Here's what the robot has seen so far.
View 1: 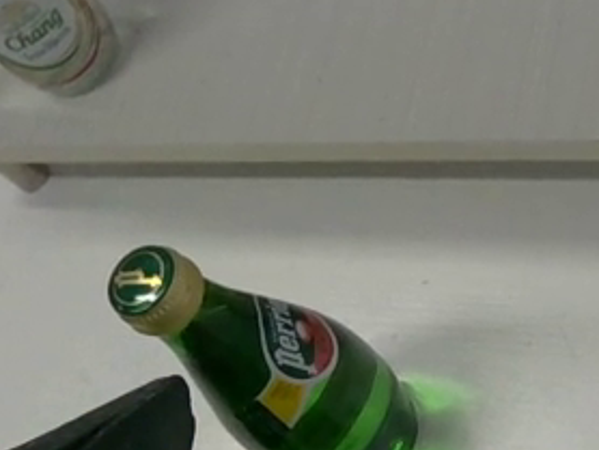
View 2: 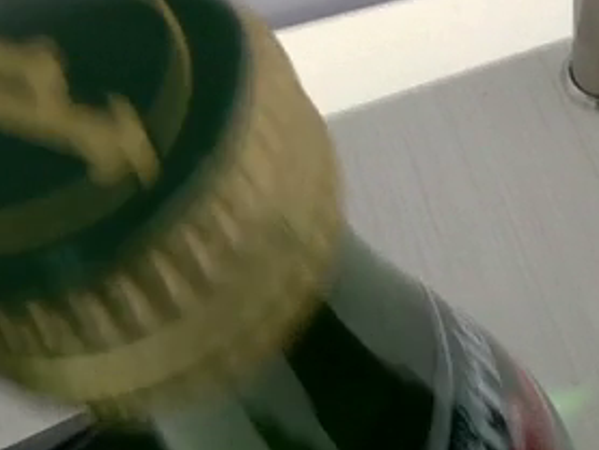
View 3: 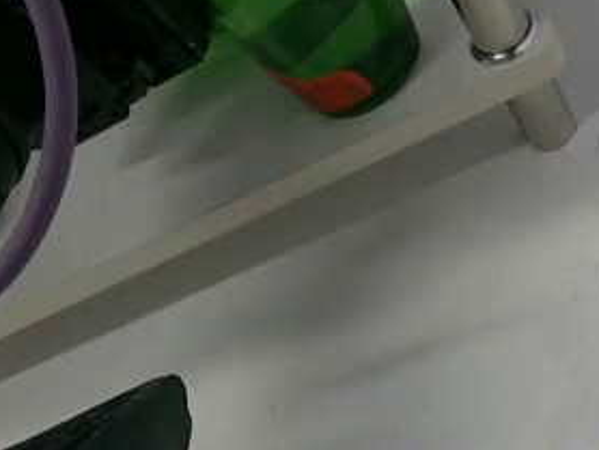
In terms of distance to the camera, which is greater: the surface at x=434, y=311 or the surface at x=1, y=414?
The surface at x=1, y=414.
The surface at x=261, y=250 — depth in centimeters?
46.0 centimeters.
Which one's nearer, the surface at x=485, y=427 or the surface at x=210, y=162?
The surface at x=485, y=427.
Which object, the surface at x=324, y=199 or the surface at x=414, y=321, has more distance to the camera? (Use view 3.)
The surface at x=324, y=199.
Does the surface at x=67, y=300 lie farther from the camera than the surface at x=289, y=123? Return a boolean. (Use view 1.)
True
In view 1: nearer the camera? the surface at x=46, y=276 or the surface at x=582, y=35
The surface at x=582, y=35.
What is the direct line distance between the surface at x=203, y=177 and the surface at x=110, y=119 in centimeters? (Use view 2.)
1.2 centimeters.
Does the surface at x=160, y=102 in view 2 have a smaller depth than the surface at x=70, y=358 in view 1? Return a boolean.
True
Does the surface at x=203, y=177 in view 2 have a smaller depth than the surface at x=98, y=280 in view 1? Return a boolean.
True
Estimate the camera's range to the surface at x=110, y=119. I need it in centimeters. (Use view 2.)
8.2 centimeters.
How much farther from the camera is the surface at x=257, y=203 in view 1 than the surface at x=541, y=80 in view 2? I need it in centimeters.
27.1 centimeters.
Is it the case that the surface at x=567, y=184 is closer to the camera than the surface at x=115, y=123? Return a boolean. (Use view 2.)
False
